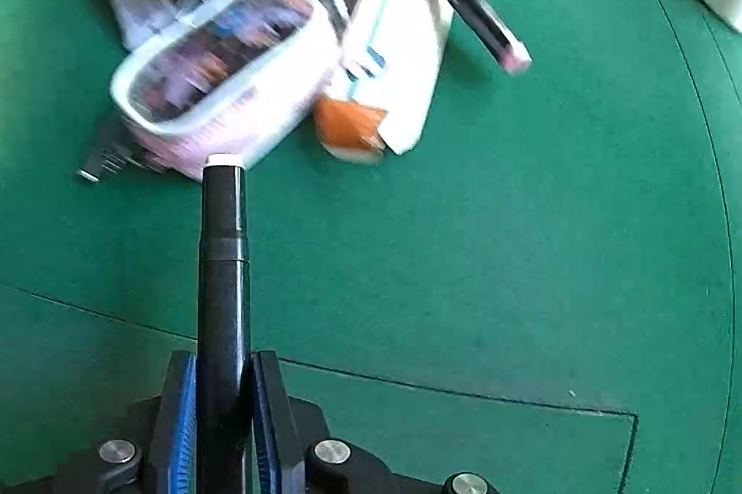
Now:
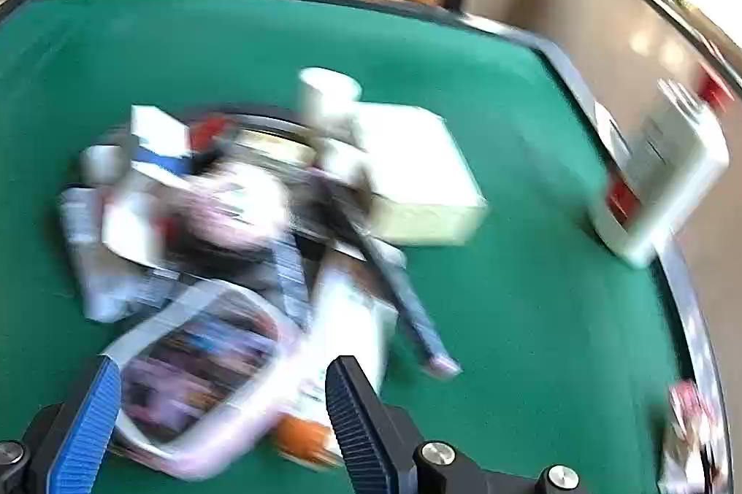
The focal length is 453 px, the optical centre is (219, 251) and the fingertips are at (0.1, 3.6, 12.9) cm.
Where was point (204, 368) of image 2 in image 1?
[224, 50]
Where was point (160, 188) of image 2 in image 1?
out of view
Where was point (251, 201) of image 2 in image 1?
out of view
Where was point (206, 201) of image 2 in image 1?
out of view
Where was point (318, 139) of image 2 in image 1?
out of view
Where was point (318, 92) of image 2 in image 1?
out of view
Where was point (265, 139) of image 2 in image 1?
out of view
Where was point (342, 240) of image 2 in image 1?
out of view
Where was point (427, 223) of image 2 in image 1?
out of view
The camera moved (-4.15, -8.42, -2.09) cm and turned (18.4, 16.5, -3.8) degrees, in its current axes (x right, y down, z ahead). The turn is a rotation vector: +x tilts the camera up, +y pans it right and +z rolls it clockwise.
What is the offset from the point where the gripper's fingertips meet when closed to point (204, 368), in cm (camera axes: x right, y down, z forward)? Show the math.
In image 1: (224, 50)
Lens distortion: too large to triangulate
Depth by eye ≈ 21.5 cm
Right of the camera = (x - centre x) × depth / focal length = (204 - 219) × 21.5 / 453 = -0.7 cm
Down from the camera = (y - centre y) × depth / focal length = (368 - 251) × 21.5 / 453 = 5.6 cm
From the fingertips = (right, down, depth) - fingertips = (-0.7, 5.6, 21.5) - (0.1, 3.6, 12.9) = (-0.8, 2.0, 8.6) cm
Would the fingertips close on that exact spot? no
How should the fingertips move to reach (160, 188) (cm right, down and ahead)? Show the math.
In image 1: out of view, so can't triangulate
Depth by eye ≈ 27.0 cm
Right of the camera = (x - centre x) × depth / focal length = (160 - 219) × 27.0 / 453 = -3.5 cm
Down from the camera = (y - centre y) × depth / focal length = (188 - 251) × 27.0 / 453 = -3.8 cm
From the fingertips = (right, down, depth) - fingertips = (-3.5, -3.8, 27.0) - (0.1, 3.6, 12.9) = (-3.6, -7.4, 14.1) cm
Would the fingertips close on that exact spot? no
